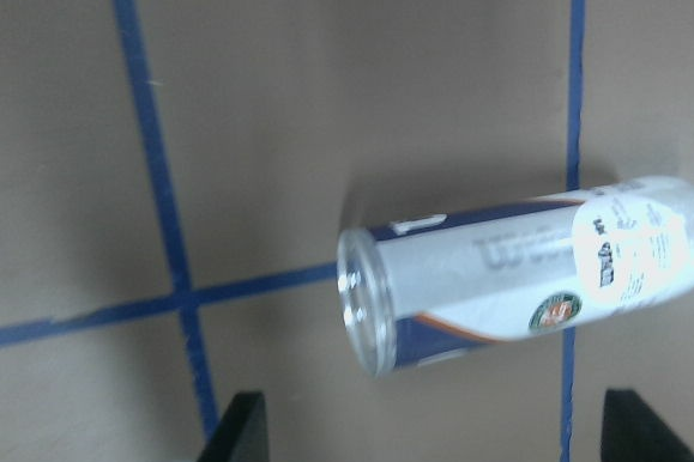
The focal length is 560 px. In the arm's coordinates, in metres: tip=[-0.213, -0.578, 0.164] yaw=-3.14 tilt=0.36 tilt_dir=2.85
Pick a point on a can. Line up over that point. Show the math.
Can: pixel (435, 286)
Spot straight below the gripper: (315, 248)
Offset right in the image: about 0.042 m
Offset up in the image: about -0.004 m
Image right, in the arm's axes = (cos(yaw), sin(yaw)) = (cos(-3.14), sin(-3.14)) = (-1.000, -0.002)
Image up, in the arm's axes = (-sin(yaw), cos(yaw)) = (0.002, -1.000)
Move = offset right * image right + offset up * image up = 0.042 * (-1.000, -0.002) + (-0.004) * (0.002, -1.000) = (-0.042, 0.004) m
New position = tip + move = (-0.213, -0.578) + (-0.042, 0.004) = (-0.255, -0.574) m
Length of the move = sqrt((-0.042)^2 + 0.004^2) = 0.042 m
Lined up already (within 0.02 m)? 0.042 >= 0.02, so no
